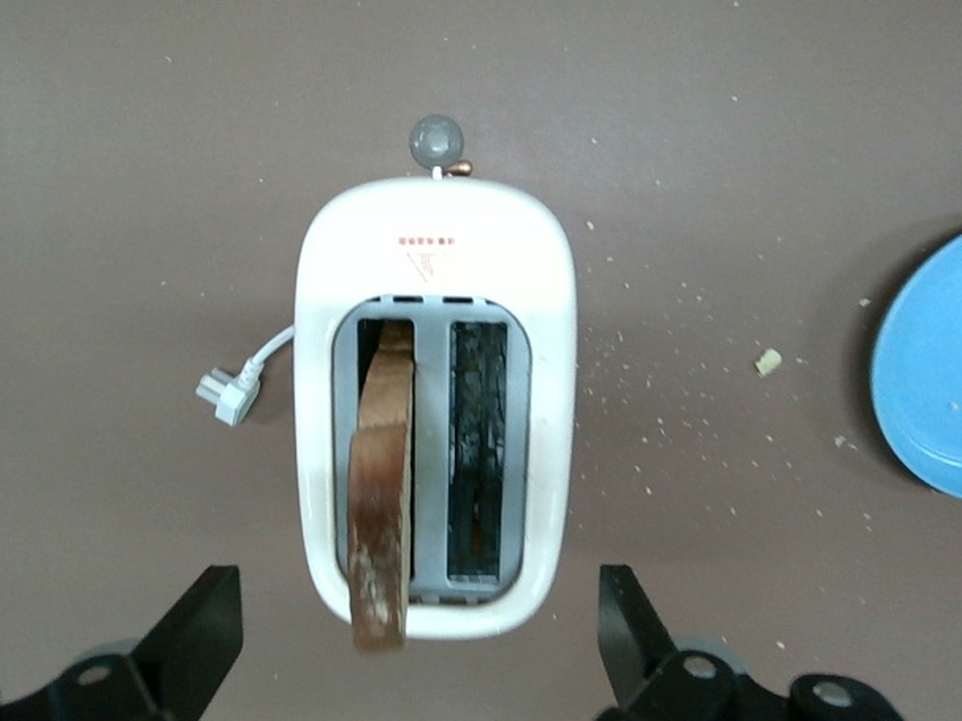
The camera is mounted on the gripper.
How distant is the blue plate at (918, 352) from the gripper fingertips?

41.1 cm

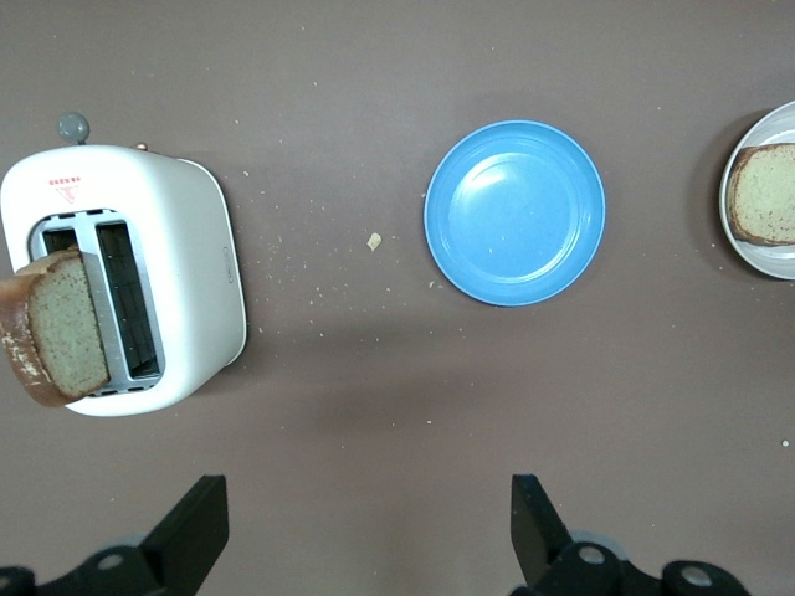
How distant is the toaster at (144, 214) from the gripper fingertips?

31.3 cm

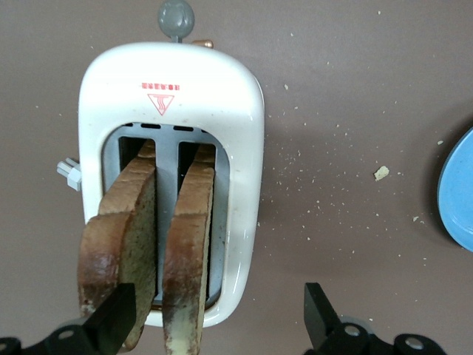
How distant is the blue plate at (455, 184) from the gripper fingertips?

33.0 cm

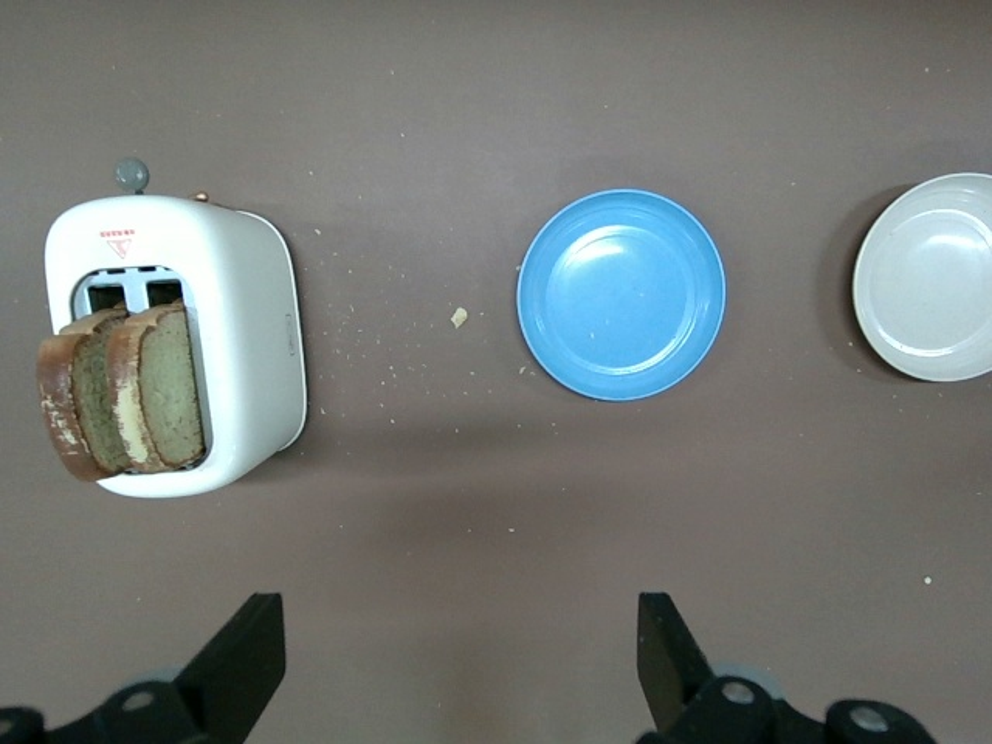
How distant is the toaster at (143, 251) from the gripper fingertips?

38.3 cm

